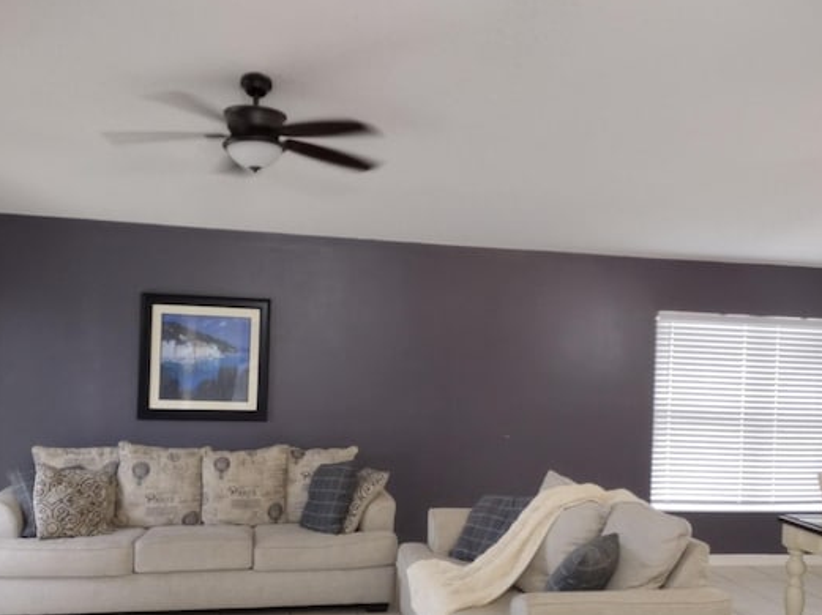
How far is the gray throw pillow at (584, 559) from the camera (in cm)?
252.3
